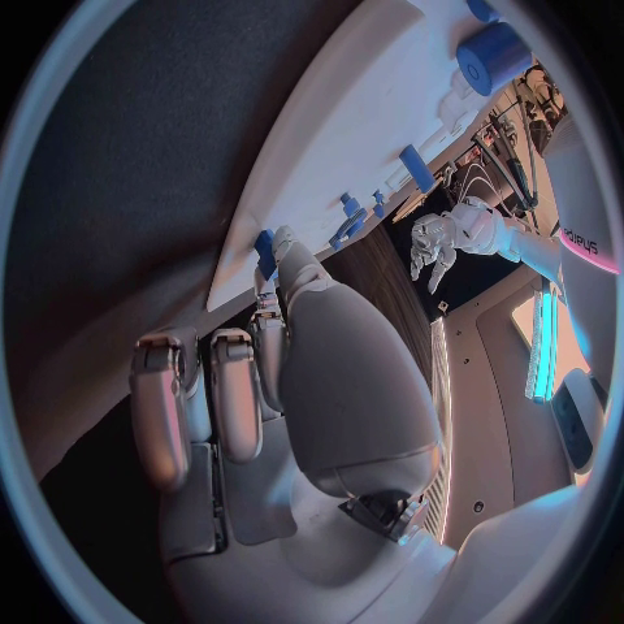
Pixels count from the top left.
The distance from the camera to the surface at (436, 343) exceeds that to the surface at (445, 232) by 199.3 cm.
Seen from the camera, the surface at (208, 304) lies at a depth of 15.6 cm.
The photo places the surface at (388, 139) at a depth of 8.9 cm.
